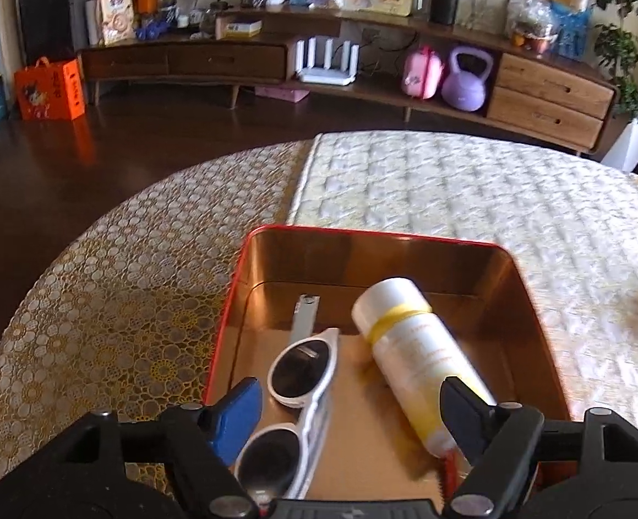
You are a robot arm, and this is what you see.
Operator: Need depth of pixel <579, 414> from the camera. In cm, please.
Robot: The camera is 23.2 cm from pixel <579, 414>.
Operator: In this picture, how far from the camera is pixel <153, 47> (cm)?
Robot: The camera is 161.0 cm from pixel <153, 47>.
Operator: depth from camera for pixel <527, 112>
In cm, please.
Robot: About 142.9 cm.
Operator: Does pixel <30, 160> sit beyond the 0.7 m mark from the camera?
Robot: yes
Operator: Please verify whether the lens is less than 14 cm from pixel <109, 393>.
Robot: no
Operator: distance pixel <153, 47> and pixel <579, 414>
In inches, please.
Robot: My estimate is 78.6 in.
